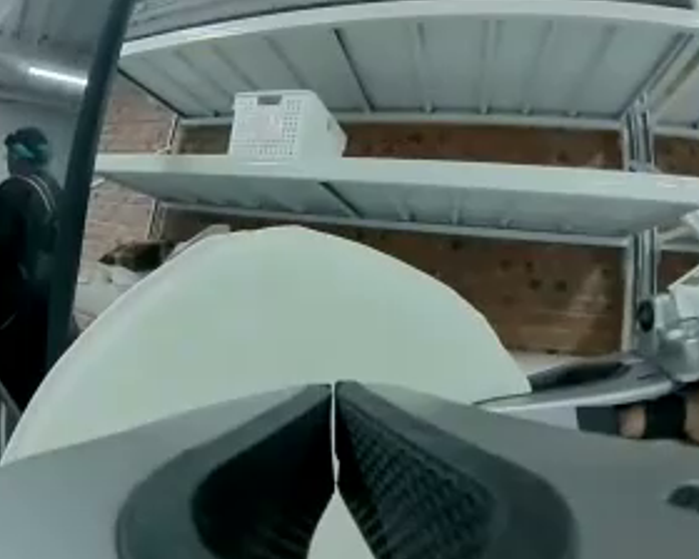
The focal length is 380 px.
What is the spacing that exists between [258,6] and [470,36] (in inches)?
53.05

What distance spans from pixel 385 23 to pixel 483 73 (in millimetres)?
396

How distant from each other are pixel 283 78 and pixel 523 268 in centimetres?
109.6

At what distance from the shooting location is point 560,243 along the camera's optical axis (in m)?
1.26

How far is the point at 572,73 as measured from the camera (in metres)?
0.93

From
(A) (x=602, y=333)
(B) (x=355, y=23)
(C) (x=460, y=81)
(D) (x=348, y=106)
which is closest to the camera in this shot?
(B) (x=355, y=23)

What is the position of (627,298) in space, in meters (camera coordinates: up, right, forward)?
(-0.092, 0.935, 1.131)

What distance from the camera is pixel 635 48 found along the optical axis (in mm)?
746

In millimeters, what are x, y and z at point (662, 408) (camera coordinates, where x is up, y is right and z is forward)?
(-66, 147, 151)

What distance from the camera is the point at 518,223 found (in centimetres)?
115.1

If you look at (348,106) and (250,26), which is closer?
(250,26)

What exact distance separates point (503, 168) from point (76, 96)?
2.267ft

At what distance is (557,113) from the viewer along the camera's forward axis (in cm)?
119.6

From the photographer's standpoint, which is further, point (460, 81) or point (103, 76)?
point (460, 81)

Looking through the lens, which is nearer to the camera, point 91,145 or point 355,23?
point 91,145

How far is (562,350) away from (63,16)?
1.54m

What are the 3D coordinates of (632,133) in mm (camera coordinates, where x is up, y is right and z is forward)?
(487, 1035, 1116)

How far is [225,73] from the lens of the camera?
118.2cm

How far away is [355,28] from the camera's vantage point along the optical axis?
2.858 ft

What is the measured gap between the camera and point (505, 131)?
129.9 cm

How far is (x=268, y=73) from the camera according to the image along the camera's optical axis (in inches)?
45.77

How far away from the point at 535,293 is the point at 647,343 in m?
1.20

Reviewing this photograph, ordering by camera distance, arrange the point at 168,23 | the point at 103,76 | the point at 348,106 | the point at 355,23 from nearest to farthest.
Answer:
the point at 103,76 < the point at 355,23 < the point at 348,106 < the point at 168,23
